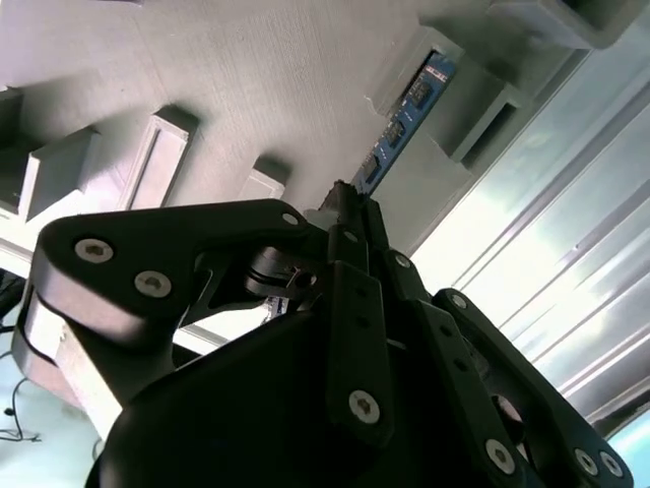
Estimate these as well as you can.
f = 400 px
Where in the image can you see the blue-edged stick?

(406,113)

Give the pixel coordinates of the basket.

I can't find the basket in this picture.

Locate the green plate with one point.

I can't spot any green plate.

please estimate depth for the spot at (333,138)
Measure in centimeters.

Around 18.4 cm

